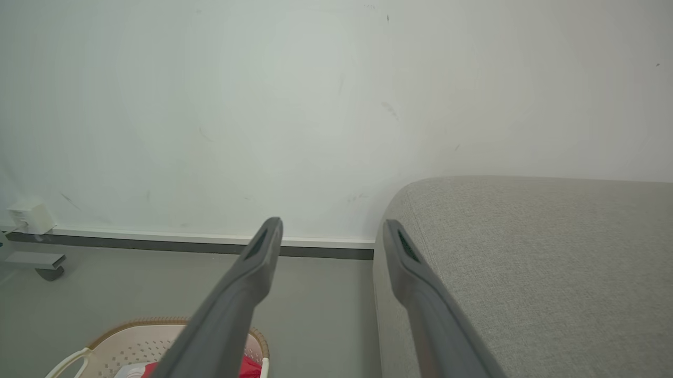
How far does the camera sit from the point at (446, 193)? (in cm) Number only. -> 41.1
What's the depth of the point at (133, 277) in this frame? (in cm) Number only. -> 70.7
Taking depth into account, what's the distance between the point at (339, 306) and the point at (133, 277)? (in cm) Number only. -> 58.9
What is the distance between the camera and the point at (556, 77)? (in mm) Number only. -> 491
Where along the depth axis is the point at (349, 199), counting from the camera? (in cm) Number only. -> 67.2
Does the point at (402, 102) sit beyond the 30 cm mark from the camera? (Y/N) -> Y
